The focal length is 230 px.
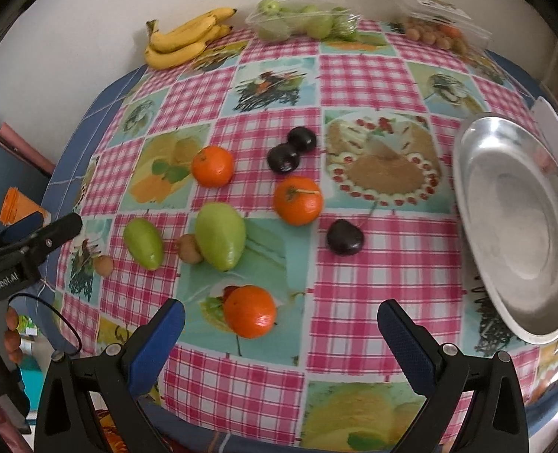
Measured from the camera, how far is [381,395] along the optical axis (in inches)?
4.64

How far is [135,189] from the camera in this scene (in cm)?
24.0

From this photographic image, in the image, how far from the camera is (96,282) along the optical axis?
210 mm

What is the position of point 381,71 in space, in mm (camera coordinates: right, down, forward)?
(130, -201, 222)

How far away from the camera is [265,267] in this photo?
17.2 centimetres

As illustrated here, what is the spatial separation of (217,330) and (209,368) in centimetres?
3.4

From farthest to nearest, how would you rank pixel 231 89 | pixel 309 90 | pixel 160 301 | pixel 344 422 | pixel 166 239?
pixel 231 89 → pixel 309 90 → pixel 166 239 → pixel 160 301 → pixel 344 422

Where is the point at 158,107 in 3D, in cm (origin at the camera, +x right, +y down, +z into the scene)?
(-19.4, -19.4, 29.6)

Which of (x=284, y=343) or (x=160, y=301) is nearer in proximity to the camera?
(x=284, y=343)

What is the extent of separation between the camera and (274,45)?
0.949 feet

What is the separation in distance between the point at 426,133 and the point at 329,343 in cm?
21.4

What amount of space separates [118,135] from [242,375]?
40.6 cm

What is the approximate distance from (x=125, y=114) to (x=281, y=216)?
15.74 inches

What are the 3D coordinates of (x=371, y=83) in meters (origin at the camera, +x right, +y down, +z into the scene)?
(0.109, -0.171, 0.217)

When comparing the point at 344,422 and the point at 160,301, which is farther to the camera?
the point at 160,301

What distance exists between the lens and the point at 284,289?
16.3 cm

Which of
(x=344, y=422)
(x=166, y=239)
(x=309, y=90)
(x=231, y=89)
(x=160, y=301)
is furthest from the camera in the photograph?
(x=231, y=89)

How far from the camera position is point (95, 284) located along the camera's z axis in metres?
0.209

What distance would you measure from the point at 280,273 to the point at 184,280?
0.085 meters

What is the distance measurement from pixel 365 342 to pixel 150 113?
0.416m

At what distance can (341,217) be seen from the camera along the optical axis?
17.3cm

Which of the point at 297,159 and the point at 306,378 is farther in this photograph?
the point at 297,159

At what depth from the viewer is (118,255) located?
0.213 m
